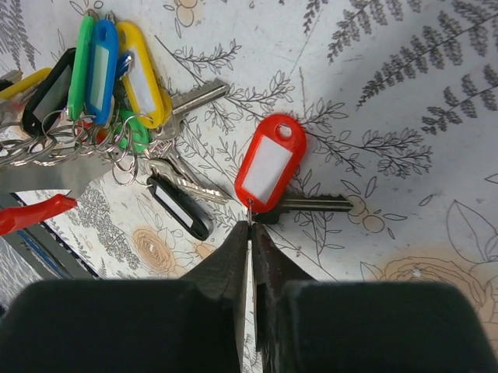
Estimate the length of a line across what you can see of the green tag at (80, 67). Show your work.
True span ≈ 4.7 cm
Edge pixels: (73, 120), (87, 16)
Span in the image = √((87 - 73)² + (120 - 16)²) = 105 px
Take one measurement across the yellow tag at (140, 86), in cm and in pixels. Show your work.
True span ≈ 4.8 cm
Edge pixels: (121, 22), (153, 127)
Span in the image = √((153 - 121)² + (127 - 22)²) = 110 px
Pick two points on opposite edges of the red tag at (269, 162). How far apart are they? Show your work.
True span ≈ 2.1 cm
Edge pixels: (247, 152), (292, 174)
Span in the image = √((292 - 247)² + (174 - 152)²) = 50 px
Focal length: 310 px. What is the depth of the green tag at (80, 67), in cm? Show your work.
Distance from the camera = focal length × true span / span in the image = 310 × 4.7 / 105 = 13.9 cm
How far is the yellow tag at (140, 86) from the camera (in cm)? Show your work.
Distance from the camera = focal length × true span / span in the image = 310 × 4.8 / 110 = 13.5 cm
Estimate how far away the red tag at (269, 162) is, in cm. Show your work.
Distance from the camera = focal length × true span / span in the image = 310 × 2.1 / 50 = 13.0 cm
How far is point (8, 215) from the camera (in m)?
0.174
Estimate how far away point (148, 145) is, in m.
0.164
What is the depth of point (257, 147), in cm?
12.6
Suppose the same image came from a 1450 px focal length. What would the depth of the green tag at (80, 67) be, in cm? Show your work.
Distance from the camera = focal length × true span / span in the image = 1450 × 4.7 / 105 = 64.9 cm
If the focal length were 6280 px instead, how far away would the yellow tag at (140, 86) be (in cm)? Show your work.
Distance from the camera = focal length × true span / span in the image = 6280 × 4.8 / 110 = 274.0 cm
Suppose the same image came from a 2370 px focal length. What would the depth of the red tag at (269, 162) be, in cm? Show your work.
Distance from the camera = focal length × true span / span in the image = 2370 × 2.1 / 50 = 99.5 cm
